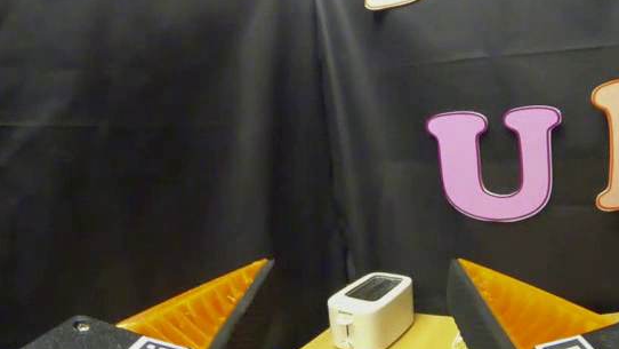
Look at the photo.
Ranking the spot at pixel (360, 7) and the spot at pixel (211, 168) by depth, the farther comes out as the spot at pixel (360, 7).
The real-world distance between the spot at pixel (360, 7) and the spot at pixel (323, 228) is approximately 30 inches.
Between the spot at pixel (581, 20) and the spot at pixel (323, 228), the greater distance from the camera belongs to the spot at pixel (323, 228).
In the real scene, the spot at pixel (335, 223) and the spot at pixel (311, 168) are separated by 8 inches, point to point.
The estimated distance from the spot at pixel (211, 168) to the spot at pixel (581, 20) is 37 inches.
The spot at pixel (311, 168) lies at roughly 40 inches from the camera.
